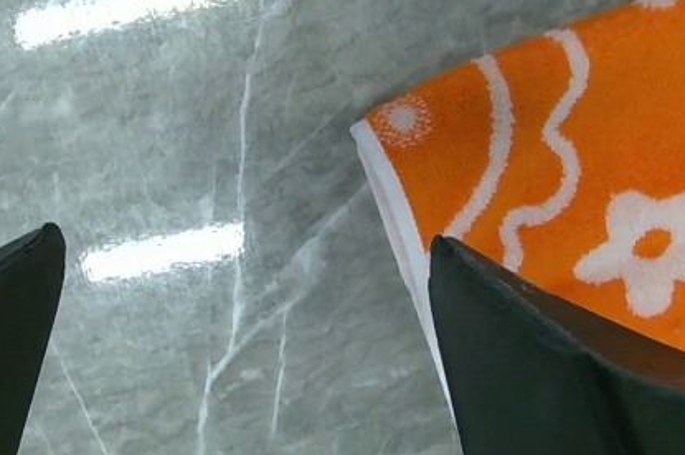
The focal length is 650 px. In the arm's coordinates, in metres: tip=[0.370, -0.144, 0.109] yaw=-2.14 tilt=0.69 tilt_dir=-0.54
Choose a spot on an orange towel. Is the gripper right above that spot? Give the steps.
Orange towel: at (614, 157)
Going straight down, the gripper lands at: (264, 168)
Error right in the image ≈ 0.126 m
Error up in the image ≈ 0.008 m
Image right, in the arm's axes = (cos(yaw), sin(yaw)) = (cos(-2.14), sin(-2.14)) = (-0.539, -0.842)
Image up, in the arm's axes = (-sin(yaw), cos(yaw)) = (0.842, -0.539)
Move = error right × image right + error up × image up = 0.126 × (-0.539, -0.842) + 0.008 × (0.842, -0.539) = (-0.061, -0.110) m
Target = tip + move = (0.370, -0.144) + (-0.061, -0.110) = (0.309, -0.254) m
Distance to move = √((-0.061)² + (-0.110)²) = 0.126 m
Lined up (within 0.02 m)? 0.126 ≥ 0.02, so no
